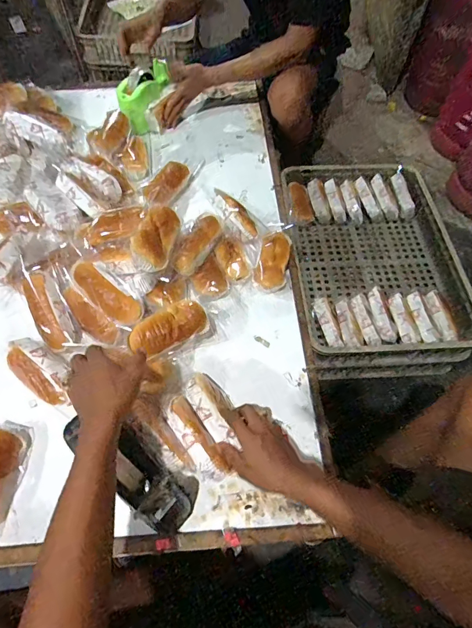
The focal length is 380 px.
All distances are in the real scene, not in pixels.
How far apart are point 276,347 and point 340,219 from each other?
0.555 metres

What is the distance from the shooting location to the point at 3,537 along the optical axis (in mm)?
557

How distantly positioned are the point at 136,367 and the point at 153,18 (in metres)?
0.894

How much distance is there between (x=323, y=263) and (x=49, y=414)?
763mm

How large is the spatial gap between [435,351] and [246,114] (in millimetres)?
820

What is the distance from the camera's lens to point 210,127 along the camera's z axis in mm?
1051

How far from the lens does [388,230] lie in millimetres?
1104

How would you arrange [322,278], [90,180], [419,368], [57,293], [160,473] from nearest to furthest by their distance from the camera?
[160,473] → [57,293] → [90,180] → [419,368] → [322,278]

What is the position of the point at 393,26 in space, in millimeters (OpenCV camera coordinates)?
(637, -1167, 1525)

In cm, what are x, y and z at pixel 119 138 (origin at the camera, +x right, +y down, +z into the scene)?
(-29.2, -44.0, 94.2)

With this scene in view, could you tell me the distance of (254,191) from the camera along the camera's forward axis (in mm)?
927

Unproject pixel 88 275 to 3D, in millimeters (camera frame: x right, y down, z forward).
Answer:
(-256, -67, 655)

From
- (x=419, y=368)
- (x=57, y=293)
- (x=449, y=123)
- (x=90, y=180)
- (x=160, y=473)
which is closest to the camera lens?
(x=160, y=473)

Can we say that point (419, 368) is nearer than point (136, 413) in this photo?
No

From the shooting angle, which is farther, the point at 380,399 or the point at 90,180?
the point at 380,399

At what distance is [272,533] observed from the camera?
55.9cm

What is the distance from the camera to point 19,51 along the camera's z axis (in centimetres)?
170.2

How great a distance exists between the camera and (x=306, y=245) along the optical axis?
1062 millimetres

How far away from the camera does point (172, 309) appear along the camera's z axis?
66.7 cm

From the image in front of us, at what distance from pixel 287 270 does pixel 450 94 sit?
1155 mm

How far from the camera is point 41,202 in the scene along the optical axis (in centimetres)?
73.9

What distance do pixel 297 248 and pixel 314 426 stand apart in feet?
1.835

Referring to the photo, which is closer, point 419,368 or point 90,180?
point 90,180
